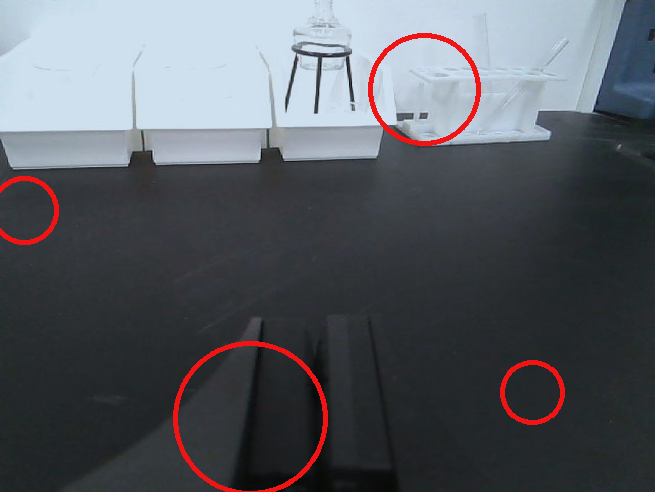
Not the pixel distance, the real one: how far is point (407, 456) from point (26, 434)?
27.6 centimeters.

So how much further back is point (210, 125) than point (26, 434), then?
31.3 centimeters.

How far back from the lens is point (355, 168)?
63.9 centimeters.

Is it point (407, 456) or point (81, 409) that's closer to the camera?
Point (407, 456).

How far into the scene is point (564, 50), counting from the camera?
88.7 centimeters.

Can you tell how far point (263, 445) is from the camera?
7.7 centimeters.

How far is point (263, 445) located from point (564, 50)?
98.1 centimeters.

